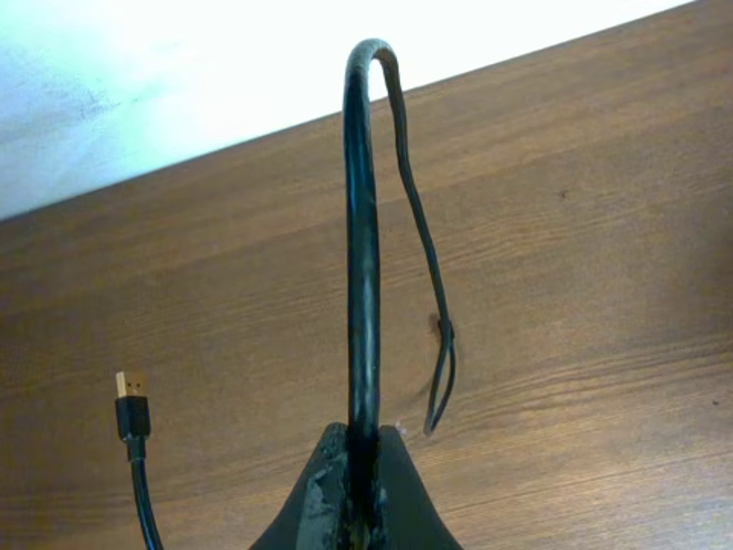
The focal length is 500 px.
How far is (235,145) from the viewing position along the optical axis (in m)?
0.665

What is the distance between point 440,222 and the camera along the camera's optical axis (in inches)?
22.50

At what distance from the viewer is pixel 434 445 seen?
0.495 m

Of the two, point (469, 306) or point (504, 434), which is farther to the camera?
point (469, 306)

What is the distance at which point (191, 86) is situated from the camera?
0.564 metres

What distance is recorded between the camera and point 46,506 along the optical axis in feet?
1.816

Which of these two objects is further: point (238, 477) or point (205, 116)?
point (205, 116)

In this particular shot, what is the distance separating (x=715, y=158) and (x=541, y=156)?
18.2cm

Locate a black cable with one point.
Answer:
[362,229]

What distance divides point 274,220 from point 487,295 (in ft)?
0.897

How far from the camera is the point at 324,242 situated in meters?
0.593

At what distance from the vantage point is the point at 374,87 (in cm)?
62.6

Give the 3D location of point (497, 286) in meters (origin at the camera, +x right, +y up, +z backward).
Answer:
(0.141, -0.012, -0.534)

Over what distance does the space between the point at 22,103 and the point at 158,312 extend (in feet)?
0.884

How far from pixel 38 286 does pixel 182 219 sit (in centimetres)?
21.4

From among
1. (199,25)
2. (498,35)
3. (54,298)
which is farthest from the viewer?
(54,298)

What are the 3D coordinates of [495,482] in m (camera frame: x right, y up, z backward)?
(0.124, -0.199, -0.473)

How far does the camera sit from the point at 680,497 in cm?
43.9
